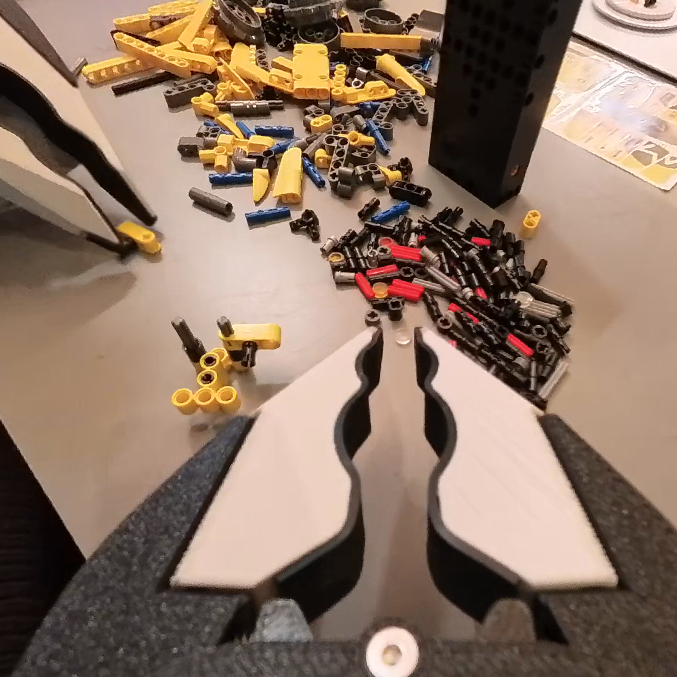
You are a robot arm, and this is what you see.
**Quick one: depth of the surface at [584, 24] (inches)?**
around 15.2 inches

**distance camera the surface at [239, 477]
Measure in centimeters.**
around 8.3 centimeters

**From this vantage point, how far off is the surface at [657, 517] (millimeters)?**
around 64 millimeters

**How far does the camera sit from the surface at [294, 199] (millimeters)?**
around 262 millimeters

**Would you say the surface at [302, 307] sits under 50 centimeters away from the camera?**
yes

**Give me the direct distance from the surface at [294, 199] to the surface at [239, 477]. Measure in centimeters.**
around 20.6 centimeters

